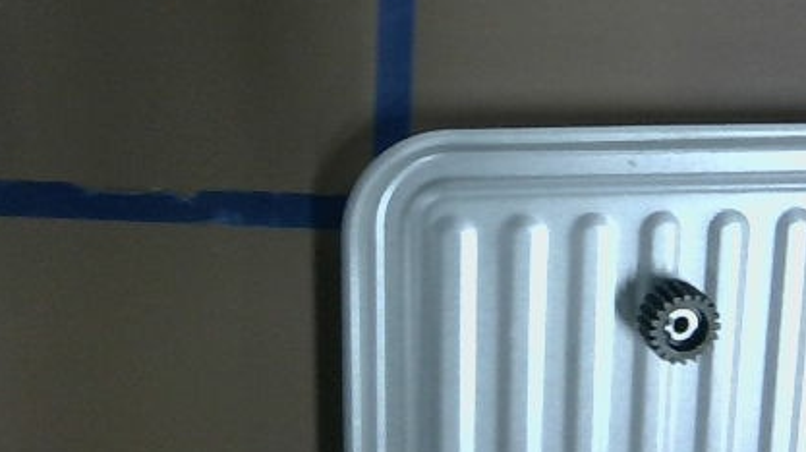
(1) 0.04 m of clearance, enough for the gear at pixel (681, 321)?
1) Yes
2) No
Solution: 1)
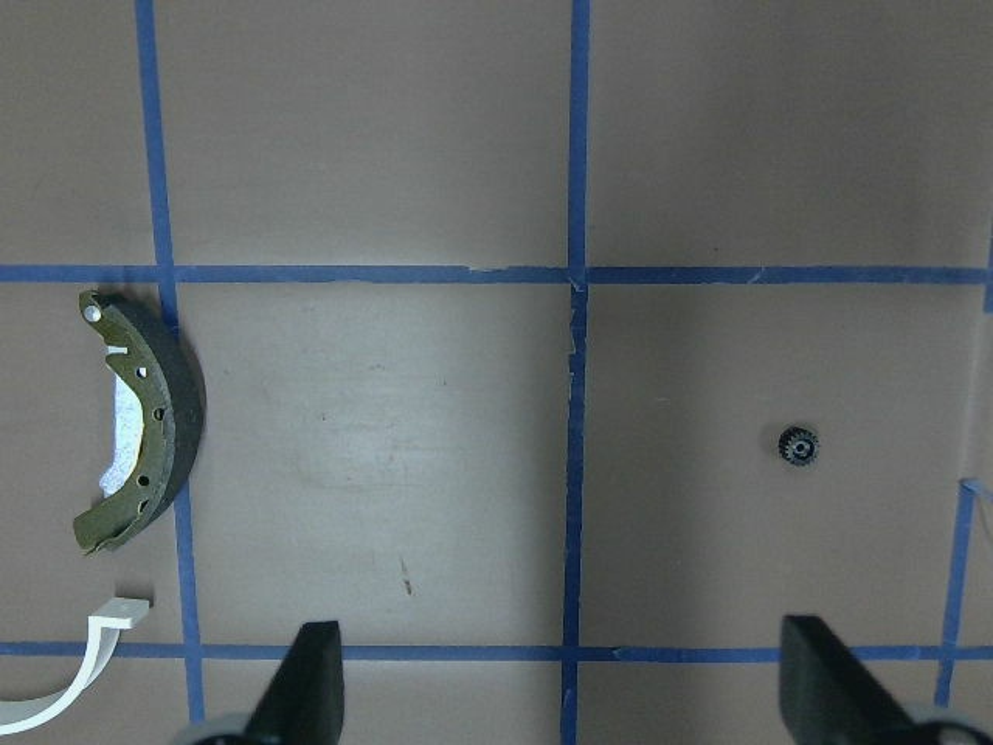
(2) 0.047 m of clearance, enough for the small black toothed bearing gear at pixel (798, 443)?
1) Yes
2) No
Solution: 1)
